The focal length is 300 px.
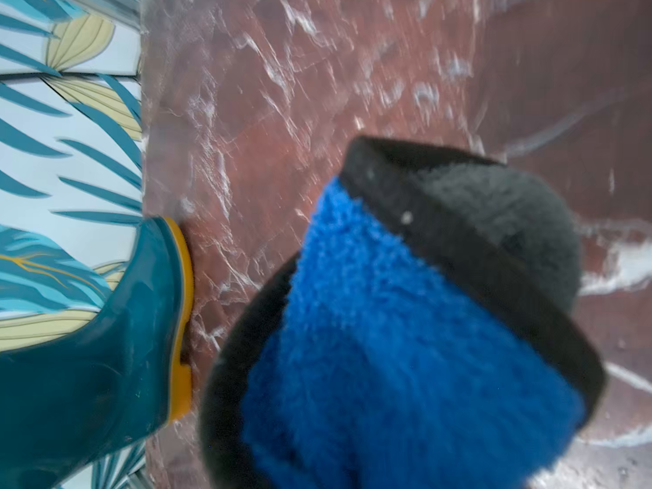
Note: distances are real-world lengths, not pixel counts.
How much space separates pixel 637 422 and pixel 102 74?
686mm

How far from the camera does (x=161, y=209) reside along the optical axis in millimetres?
427

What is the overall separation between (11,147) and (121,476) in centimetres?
52.0

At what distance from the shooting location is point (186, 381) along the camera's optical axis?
0.38m

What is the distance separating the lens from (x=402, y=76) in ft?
0.62

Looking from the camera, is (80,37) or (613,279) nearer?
(613,279)

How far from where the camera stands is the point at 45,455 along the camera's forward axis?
0.956ft

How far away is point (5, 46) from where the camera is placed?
416mm

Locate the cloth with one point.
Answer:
(413,331)

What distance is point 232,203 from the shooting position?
31.6 centimetres

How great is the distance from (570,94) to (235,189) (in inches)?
10.77

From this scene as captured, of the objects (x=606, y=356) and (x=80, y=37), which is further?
(x=80, y=37)

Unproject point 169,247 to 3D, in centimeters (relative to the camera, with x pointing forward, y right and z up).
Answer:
(35.7, -17.9, -0.3)

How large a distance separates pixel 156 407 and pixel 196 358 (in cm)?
6.2

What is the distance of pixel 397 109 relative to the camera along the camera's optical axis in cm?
19.1

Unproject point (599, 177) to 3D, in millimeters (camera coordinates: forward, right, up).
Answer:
(126, 125, 29)

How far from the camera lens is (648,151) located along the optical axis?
116 mm

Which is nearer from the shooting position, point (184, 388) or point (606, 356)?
point (606, 356)
